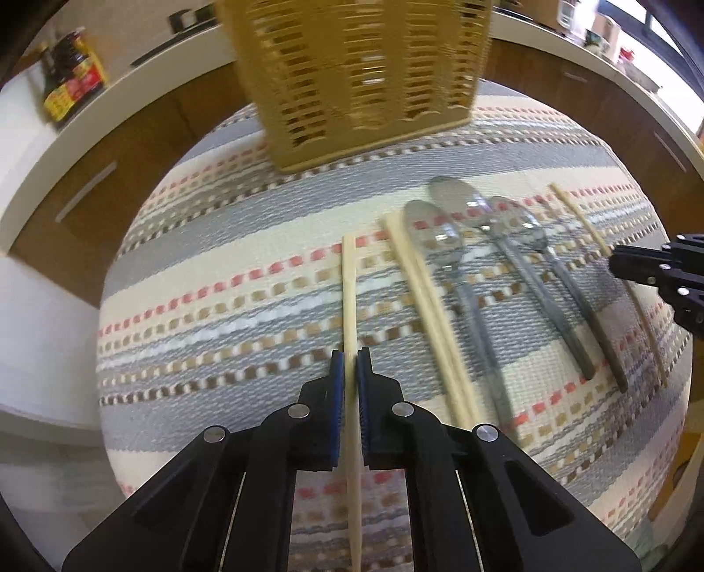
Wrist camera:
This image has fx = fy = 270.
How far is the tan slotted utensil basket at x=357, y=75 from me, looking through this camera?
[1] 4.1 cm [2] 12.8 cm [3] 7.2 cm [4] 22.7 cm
2
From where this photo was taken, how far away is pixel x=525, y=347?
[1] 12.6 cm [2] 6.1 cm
1
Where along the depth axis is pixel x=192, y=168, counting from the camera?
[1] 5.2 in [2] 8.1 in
2
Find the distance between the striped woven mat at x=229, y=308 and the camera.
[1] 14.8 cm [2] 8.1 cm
1
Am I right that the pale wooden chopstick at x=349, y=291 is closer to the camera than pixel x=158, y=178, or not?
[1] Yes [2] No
1
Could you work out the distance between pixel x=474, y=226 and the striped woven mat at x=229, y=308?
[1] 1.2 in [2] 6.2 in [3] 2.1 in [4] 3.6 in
2
